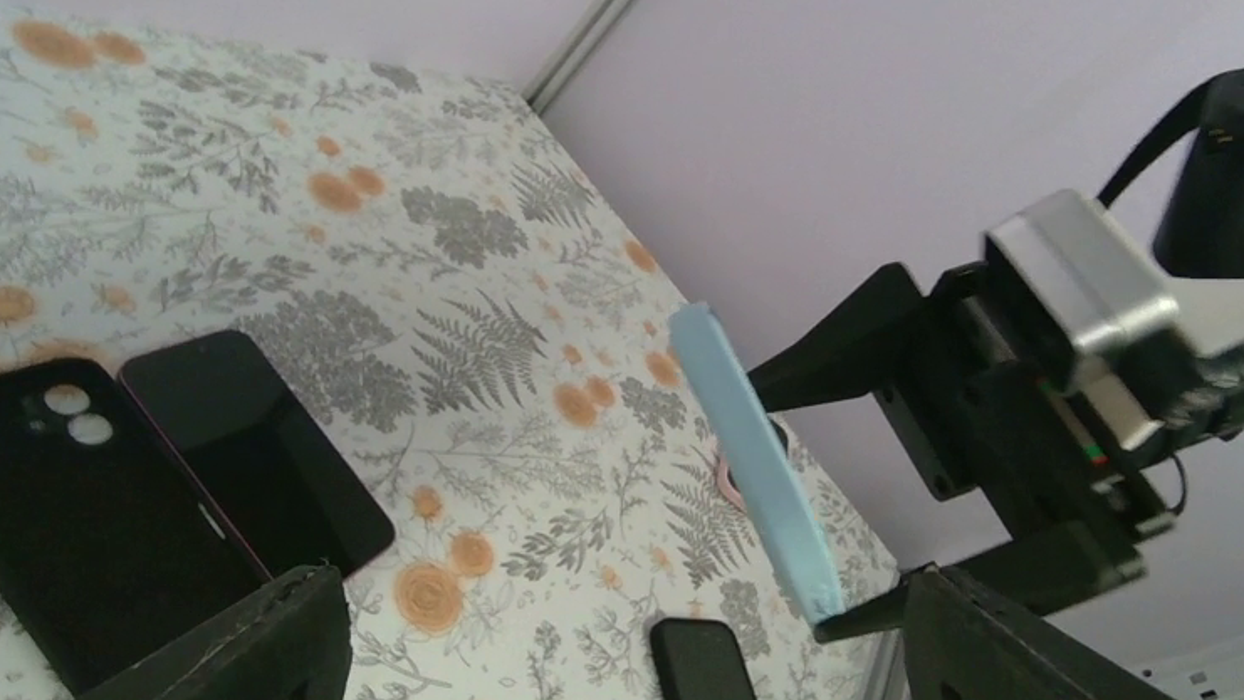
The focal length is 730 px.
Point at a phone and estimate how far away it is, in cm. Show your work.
Location: (205, 383)
Endpoints: (175, 346), (350, 571)
Size in pixels = √((350 − 175)² + (571 − 346)²) = 285 px
Real size ≈ 14.3 cm
Depth = focal length × real size ÷ size in pixels = 730 × 14.3 ÷ 285 = 36.6 cm
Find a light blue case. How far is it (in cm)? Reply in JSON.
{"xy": [778, 506], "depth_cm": 16.7}
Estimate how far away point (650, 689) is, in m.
0.443
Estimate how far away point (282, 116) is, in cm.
54.6
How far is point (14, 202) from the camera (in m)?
0.363
